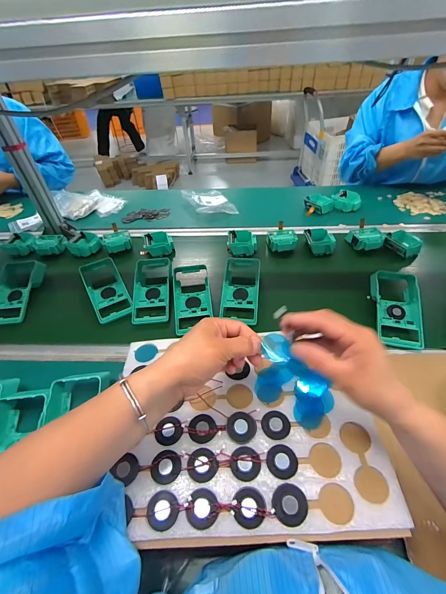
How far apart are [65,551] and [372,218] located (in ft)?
3.389

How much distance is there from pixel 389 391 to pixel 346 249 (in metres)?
0.622

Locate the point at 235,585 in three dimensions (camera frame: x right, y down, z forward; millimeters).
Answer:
(10, 234, 229)

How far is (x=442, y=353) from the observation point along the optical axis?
52.7cm

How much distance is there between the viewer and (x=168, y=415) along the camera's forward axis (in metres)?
0.357

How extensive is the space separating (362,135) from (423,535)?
115.1cm

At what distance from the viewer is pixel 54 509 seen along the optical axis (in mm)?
227

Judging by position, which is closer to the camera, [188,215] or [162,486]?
[162,486]

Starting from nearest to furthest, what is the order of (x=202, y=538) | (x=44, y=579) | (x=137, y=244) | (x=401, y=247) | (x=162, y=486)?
1. (x=44, y=579)
2. (x=202, y=538)
3. (x=162, y=486)
4. (x=401, y=247)
5. (x=137, y=244)

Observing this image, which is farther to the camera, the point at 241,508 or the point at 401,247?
the point at 401,247

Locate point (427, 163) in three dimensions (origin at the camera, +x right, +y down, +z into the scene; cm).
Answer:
(73.4, -48.0, 101.5)

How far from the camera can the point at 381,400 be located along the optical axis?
258mm

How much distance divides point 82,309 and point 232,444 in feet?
1.870

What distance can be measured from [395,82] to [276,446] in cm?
123.9

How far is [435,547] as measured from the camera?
335mm

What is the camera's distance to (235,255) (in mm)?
792

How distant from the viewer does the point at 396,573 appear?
246mm

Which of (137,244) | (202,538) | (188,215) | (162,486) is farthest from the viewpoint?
(188,215)

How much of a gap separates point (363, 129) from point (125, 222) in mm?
940

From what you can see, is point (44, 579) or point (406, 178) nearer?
point (44, 579)

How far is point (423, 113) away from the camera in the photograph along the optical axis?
952 mm

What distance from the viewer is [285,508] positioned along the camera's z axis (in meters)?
0.287

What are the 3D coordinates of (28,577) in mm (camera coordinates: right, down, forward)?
(-140, 202, 203)
